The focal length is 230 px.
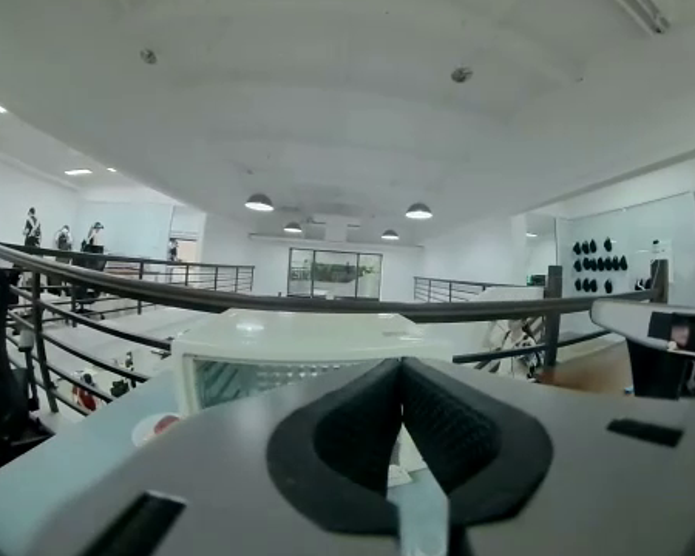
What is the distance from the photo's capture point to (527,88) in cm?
171.0

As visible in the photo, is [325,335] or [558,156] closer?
[325,335]

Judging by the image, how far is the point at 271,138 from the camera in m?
3.435

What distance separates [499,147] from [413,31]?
2248mm

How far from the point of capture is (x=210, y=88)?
93.90 inches

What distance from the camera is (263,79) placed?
2.306m

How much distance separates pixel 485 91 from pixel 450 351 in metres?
3.264

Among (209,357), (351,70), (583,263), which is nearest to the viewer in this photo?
(209,357)

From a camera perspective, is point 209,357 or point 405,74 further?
point 405,74

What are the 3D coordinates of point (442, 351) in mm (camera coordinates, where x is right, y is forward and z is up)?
(146, 346, -120)

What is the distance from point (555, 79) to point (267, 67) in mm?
3486

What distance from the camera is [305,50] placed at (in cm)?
188.2

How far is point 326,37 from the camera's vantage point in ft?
5.606

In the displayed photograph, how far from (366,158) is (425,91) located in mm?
1710

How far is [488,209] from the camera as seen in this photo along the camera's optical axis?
3314 mm

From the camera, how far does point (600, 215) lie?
2463mm

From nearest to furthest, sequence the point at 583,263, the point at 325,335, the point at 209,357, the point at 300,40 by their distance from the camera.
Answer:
1. the point at 209,357
2. the point at 325,335
3. the point at 300,40
4. the point at 583,263

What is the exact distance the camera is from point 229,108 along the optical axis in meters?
2.768

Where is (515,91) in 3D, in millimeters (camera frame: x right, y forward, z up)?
(1986, 1824, 2277)

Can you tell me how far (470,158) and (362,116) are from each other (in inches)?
81.03

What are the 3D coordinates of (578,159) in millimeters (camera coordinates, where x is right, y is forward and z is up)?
(2509, 1572, 1250)

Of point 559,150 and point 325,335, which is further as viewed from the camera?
point 559,150
